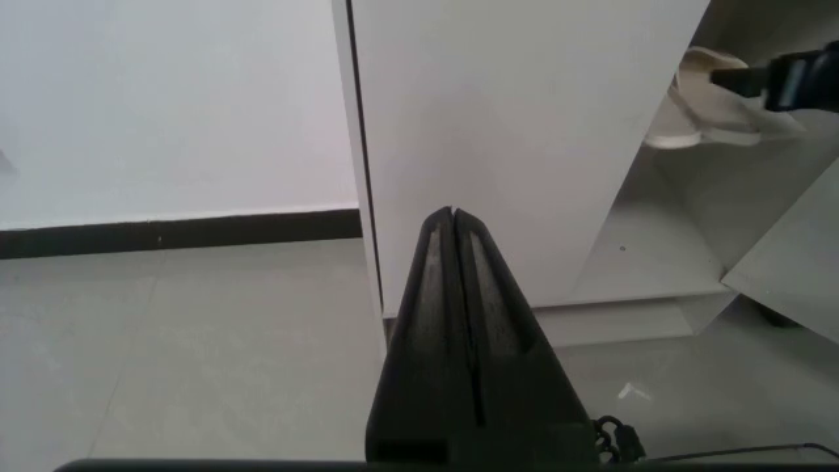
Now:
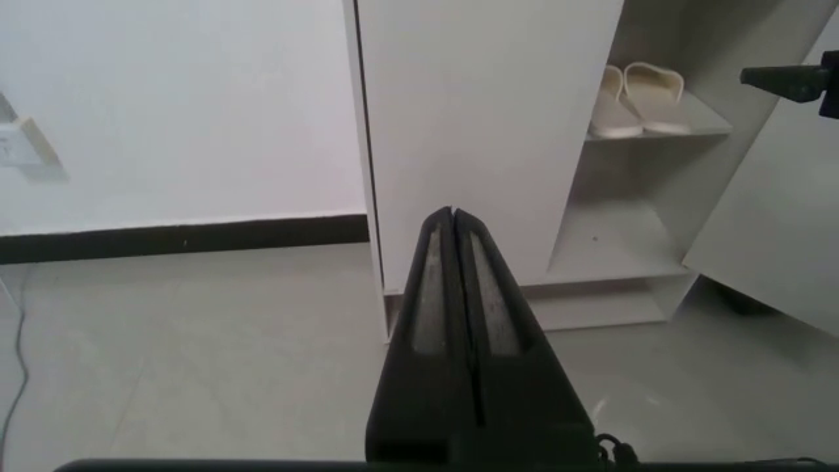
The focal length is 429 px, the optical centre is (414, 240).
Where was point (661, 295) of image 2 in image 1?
[690, 307]
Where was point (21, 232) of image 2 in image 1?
out of view
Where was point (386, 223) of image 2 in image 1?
[383, 249]
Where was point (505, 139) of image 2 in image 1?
[534, 156]
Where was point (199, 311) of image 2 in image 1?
[176, 320]
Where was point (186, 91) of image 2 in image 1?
[143, 70]
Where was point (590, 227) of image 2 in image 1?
[618, 235]
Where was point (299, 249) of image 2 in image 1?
[287, 247]
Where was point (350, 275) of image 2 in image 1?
[344, 279]
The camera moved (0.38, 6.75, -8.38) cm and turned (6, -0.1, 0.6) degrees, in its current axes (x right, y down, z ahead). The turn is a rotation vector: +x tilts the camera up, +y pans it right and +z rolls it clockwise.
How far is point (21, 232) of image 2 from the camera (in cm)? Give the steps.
In image 1: out of view, so can't triangulate
Depth ≈ 70.6 cm
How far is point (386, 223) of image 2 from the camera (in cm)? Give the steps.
In image 1: (383, 249)
Lens distortion: small
Corrected for the turn = (383, 249) rotated by (-6, 0.1, -0.6) degrees = (384, 295)
Disparity in y = 295 − 223 = 72 px
Pixels from centre = 295 − 240 = 55 px
Depth = (focal length × move down − pixels from centre × move ahead) / disparity = (429 × 6.75 − 55 × (-8.38)) / 72 = (2895.75 − (-460.9)) / 72 = 3356.65 / 72 = 46.6 cm
